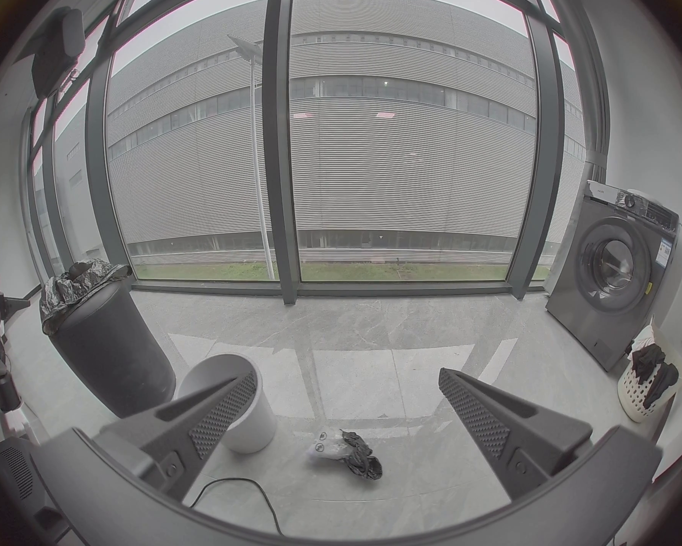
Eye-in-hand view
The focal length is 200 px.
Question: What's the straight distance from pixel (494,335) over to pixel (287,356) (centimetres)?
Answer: Best guess: 52.7 centimetres.

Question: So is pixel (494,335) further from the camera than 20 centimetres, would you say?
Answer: Yes.

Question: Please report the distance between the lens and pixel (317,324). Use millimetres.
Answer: 506 millimetres.

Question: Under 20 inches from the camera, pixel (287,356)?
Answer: Yes.

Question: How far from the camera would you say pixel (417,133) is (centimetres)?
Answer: 40.8 centimetres.

